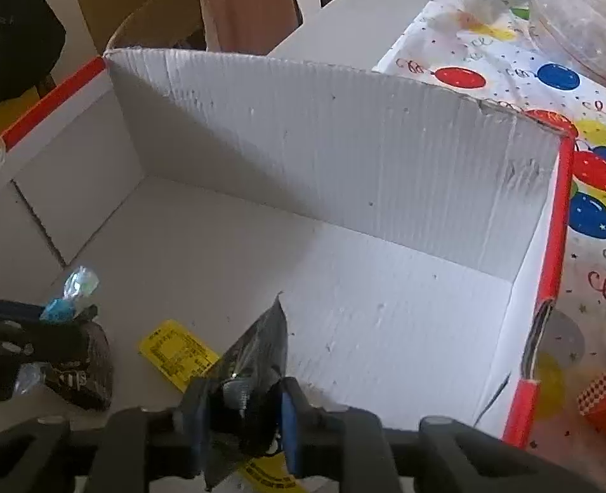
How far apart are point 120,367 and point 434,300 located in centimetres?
17.7

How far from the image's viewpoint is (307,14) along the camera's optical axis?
2.519ft

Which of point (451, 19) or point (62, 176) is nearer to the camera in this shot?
point (62, 176)

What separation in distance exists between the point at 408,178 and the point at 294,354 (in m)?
0.109

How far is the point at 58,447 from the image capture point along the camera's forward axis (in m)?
0.072

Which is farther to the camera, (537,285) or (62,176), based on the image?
(62,176)

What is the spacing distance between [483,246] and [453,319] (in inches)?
1.70

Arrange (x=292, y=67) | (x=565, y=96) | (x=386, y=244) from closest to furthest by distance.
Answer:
(x=292, y=67), (x=386, y=244), (x=565, y=96)

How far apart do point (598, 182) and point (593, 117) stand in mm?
95

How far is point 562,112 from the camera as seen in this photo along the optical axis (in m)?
0.363

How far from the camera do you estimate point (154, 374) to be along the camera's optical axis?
0.775 ft

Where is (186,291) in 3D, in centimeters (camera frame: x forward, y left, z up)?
(27.0, 6.8, -2.6)

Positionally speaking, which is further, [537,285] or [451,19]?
[451,19]

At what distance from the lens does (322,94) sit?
0.230m

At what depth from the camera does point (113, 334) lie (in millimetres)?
255

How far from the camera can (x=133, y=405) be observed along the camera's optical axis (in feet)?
0.738

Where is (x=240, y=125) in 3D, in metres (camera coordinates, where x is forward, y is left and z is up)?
(0.269, 0.035, 0.071)

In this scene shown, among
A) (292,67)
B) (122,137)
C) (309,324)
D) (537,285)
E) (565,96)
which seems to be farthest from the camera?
(565,96)

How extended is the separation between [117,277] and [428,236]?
190 mm

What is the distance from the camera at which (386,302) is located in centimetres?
25.4

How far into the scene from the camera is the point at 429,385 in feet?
0.726

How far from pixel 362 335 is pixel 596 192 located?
0.699ft

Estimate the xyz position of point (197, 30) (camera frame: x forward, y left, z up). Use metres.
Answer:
(0.635, 0.147, 0.321)
